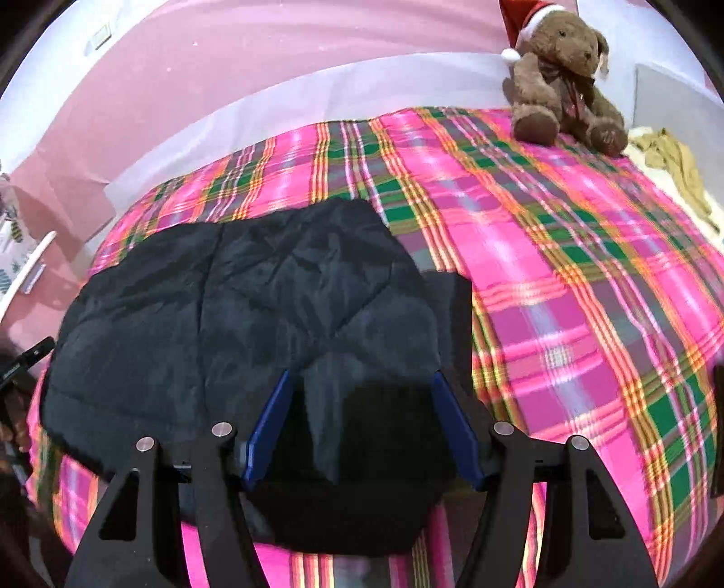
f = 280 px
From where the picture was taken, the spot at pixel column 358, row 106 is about 0.610 m away.
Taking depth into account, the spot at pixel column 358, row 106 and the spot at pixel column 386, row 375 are 0.740 m apart.
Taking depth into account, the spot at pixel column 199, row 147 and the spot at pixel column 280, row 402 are 0.871 m apart.
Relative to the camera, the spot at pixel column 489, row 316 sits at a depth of 0.218 m.
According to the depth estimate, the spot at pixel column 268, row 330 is 0.146 m from the camera.
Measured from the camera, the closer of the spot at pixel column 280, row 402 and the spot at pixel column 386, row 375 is the spot at pixel column 280, row 402.
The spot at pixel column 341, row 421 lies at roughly 0.112 m from the camera.
